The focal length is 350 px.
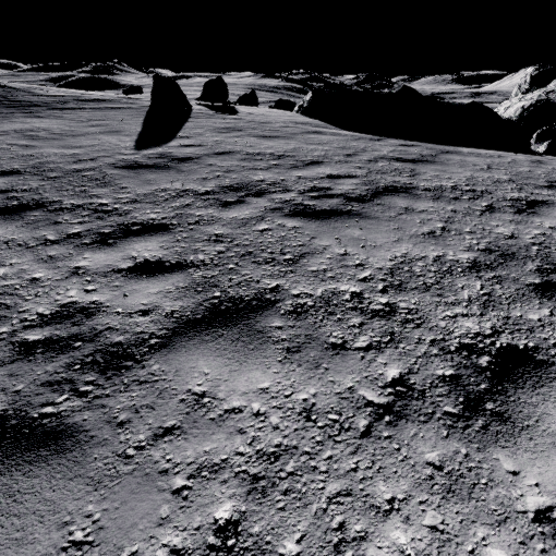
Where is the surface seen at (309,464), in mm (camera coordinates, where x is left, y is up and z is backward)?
(-174, -988, -1930)

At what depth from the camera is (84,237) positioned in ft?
14.4

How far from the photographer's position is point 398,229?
14.6 ft

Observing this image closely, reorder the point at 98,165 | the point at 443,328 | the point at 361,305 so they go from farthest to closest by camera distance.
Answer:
the point at 98,165 → the point at 361,305 → the point at 443,328

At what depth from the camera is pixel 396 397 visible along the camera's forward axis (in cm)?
226

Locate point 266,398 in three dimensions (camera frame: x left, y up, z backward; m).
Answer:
(0.06, -0.76, -2.30)

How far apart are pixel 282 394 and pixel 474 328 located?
168 cm

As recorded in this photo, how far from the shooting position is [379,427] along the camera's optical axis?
209 centimetres

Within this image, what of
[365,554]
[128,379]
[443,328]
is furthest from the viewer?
[443,328]

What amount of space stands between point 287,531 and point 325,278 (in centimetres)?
218

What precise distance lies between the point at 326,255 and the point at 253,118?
35.9 feet

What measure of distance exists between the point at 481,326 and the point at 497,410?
0.85 meters

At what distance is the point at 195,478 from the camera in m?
1.91

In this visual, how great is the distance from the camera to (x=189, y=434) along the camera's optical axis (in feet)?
6.95

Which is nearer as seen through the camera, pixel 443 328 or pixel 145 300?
pixel 443 328

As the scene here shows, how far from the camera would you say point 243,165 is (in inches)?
281

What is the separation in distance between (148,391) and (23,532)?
32.2 inches

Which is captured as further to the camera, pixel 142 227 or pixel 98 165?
pixel 98 165

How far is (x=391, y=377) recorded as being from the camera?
240 cm

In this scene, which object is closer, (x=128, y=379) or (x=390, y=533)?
(x=390, y=533)

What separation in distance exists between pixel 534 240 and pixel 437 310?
7.38ft

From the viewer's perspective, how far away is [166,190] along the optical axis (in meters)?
5.87

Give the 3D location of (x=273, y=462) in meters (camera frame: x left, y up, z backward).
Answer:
(0.02, -0.98, -1.95)
